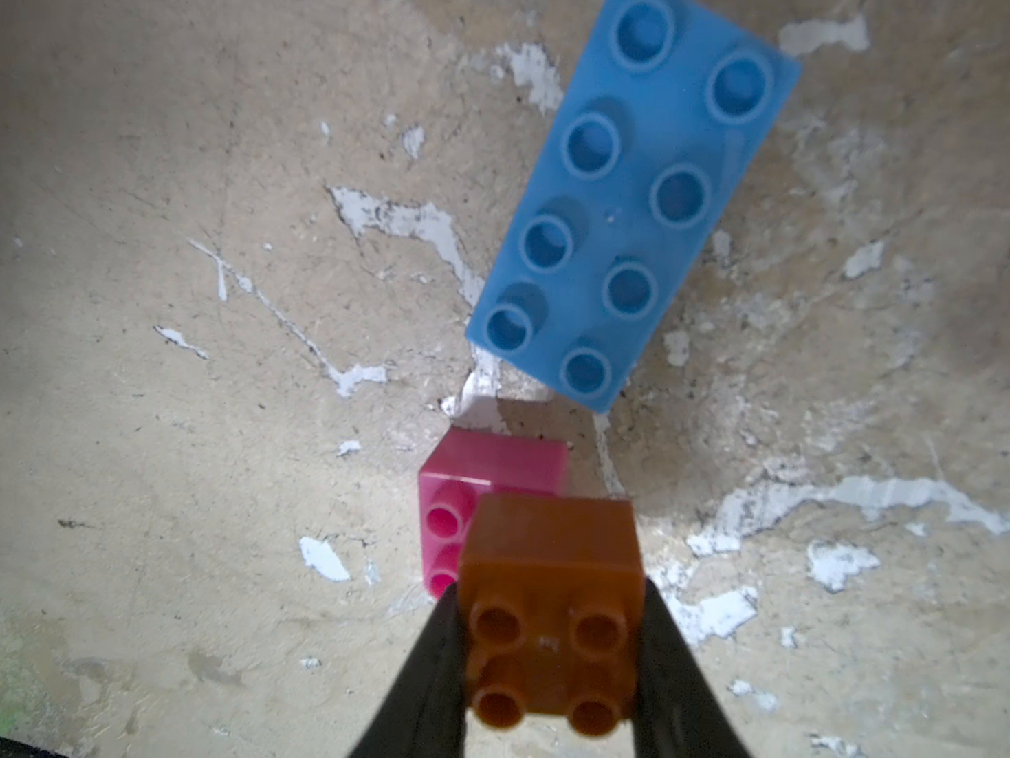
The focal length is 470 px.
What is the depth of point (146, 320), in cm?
12.7
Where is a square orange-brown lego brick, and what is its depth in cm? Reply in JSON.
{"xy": [553, 577], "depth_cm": 7.8}
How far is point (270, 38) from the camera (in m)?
0.100
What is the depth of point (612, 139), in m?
0.077
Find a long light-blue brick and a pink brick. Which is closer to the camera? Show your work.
Long light-blue brick: at (628, 190), depth ≈ 7.9 cm
Pink brick: at (491, 466), depth ≈ 10.8 cm
Comparison: 7.9 < 10.8
Closer to the camera: long light-blue brick
